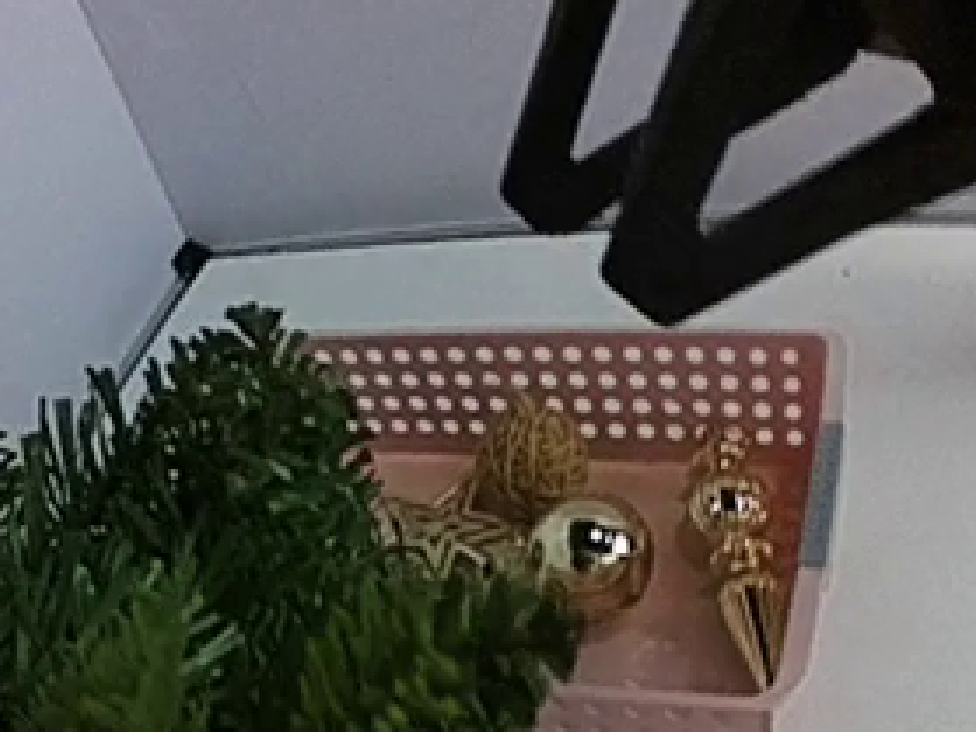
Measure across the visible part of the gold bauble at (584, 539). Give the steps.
True size ≈ 5.3 cm
Edges: (552, 507), (639, 594)
Size in pixels = sqrt((639 - 552)^2 + (594 - 507)^2) = 123 px
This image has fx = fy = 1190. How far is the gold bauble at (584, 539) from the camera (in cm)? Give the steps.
Distance from the camera = focal length * true size / size in pixels = 1190 * 5.3 / 123 = 51.3 cm
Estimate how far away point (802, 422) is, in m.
0.53
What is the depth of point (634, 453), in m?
0.59
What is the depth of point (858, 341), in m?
0.61
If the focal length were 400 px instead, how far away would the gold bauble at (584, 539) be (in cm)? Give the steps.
Distance from the camera = focal length * true size / size in pixels = 400 * 5.3 / 123 = 17.2 cm
